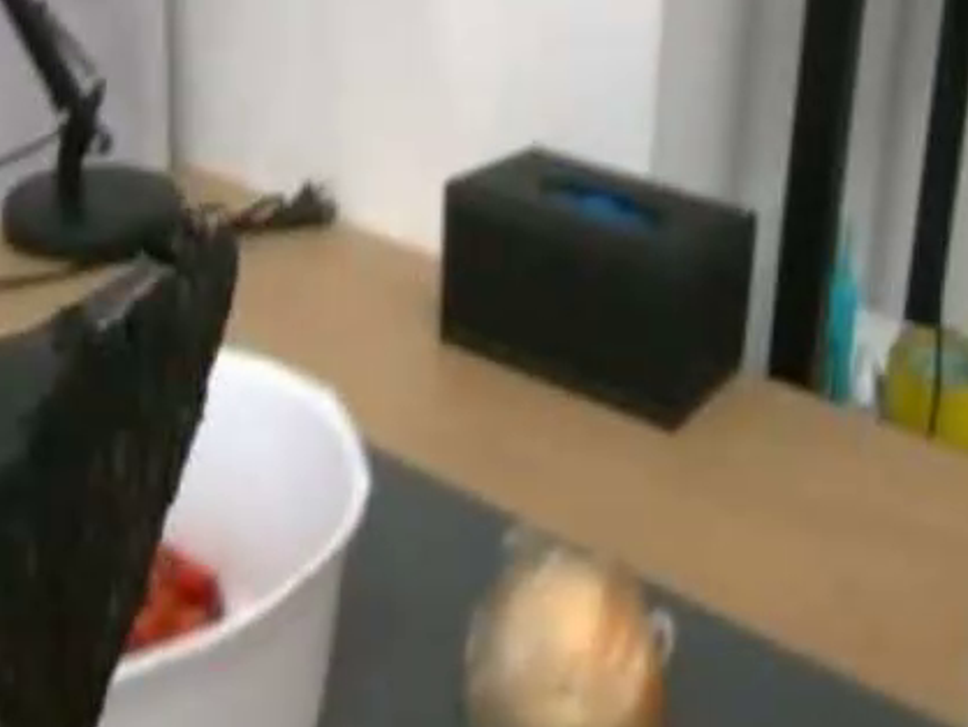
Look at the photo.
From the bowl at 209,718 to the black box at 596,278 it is 417 mm.
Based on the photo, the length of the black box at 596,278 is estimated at 225 mm.
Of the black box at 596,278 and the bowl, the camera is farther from the black box.
